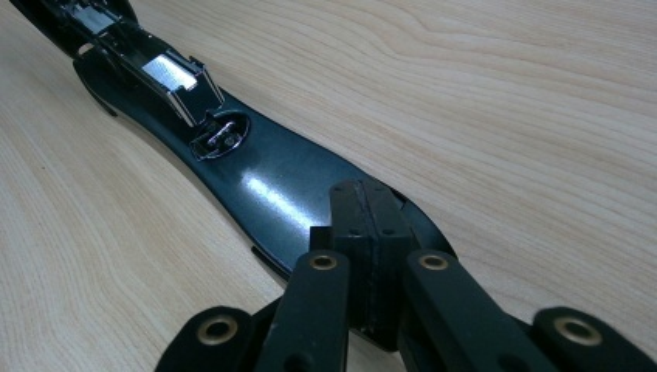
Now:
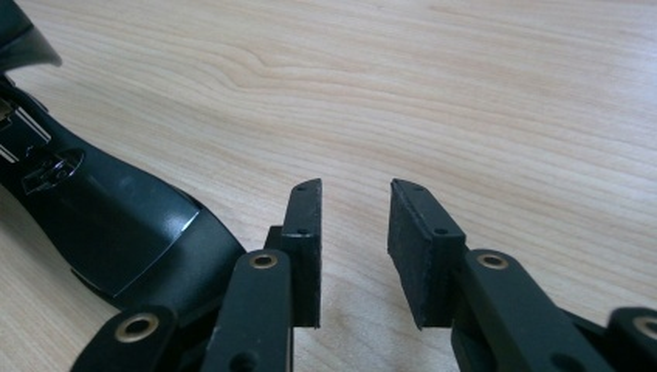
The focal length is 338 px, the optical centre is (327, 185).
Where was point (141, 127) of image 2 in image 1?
[290, 93]
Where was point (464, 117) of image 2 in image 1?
out of view
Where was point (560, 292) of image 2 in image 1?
out of view
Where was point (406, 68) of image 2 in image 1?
[622, 47]
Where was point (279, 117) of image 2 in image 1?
[456, 97]
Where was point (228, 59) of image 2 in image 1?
[380, 18]
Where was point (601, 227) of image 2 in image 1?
out of view
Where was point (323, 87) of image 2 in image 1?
[507, 64]
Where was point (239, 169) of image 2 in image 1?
[415, 158]
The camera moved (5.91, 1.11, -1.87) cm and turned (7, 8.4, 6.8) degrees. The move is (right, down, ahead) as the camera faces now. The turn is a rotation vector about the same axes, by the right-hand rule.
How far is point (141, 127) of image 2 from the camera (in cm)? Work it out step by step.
In image 1: (290, 93)
Lens distortion: small
Without the rotation = (290, 93) rotated by (-7, -8.4, -6.8) degrees = (232, 142)
Shift in x = 232 - 141 = 91 px
Pixels from centre = 232 - 327 = -95 px
Depth = (focal length * move right - pixels from centre * move ahead) / shift = (338 * 5.91 - (-95) * (-1.87)) / 91 = (1997.58 - 177.65) / 91 = 1819.93 / 91 = 20.0 cm
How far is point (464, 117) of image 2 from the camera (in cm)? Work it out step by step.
In image 1: out of view, so can't triangulate
Depth ≈ 17.1 cm
